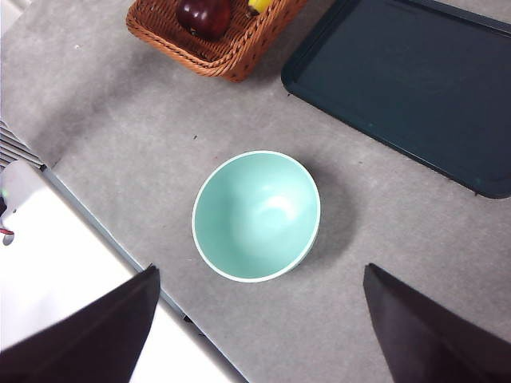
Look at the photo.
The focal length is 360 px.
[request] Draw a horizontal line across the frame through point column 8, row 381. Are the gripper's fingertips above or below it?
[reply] above
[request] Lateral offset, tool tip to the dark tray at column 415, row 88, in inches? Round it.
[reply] right by 6 in
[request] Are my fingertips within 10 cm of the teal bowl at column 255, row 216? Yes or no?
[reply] no
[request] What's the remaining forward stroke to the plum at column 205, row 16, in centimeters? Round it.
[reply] around 36 cm
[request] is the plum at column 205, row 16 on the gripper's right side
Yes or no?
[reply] no
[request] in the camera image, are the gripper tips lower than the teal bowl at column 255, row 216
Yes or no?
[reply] yes
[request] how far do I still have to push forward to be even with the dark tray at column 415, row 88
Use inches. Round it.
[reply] around 11 in
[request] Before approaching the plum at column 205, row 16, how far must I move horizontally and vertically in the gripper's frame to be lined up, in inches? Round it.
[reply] left by 3 in, then up by 4 in
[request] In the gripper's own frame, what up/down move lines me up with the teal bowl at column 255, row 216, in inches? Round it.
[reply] down by 3 in
